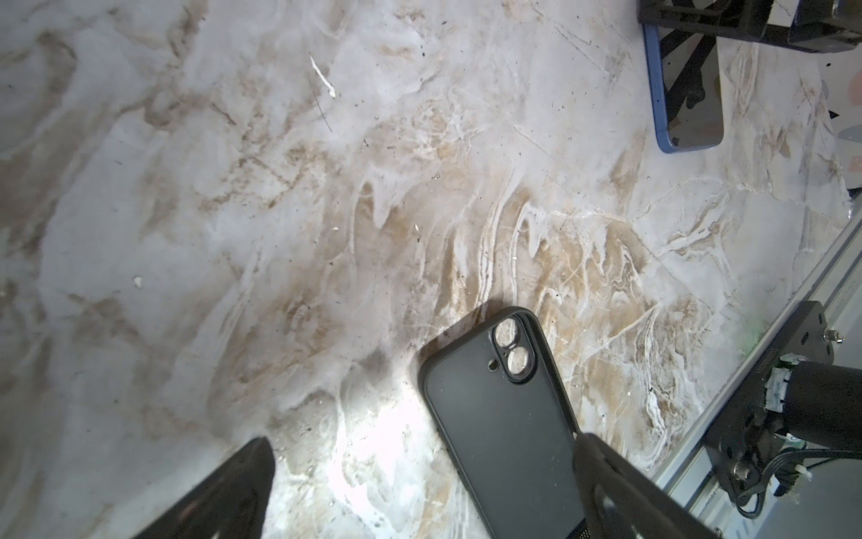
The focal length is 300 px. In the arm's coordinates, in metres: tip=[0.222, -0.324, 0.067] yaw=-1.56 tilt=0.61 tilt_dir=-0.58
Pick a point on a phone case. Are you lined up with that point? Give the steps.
Phone case: at (504, 418)
Going straight down, the gripper lands at: (377, 397)
Error right in the picture ≈ 0.075 m
Error up in the picture ≈ -0.020 m
Picture right, in the arm's axes = (cos(yaw), sin(yaw)) = (cos(-1.56), sin(-1.56)) = (0.011, -1.000)
Picture up, in the arm's axes = (-sin(yaw), cos(yaw)) = (1.000, 0.011)
Move = error right × picture right + error up × picture up = 0.075 × (0.011, -1.000) + (-0.020) × (1.000, 0.011) = (-0.019, -0.075) m
Target = tip + move = (0.222, -0.324) + (-0.019, -0.075) = (0.203, -0.399) m
Distance to move = √((-0.019)² + (-0.075)²) = 0.077 m
Lined up (within 0.02 m)? 0.077 ≥ 0.02, so no
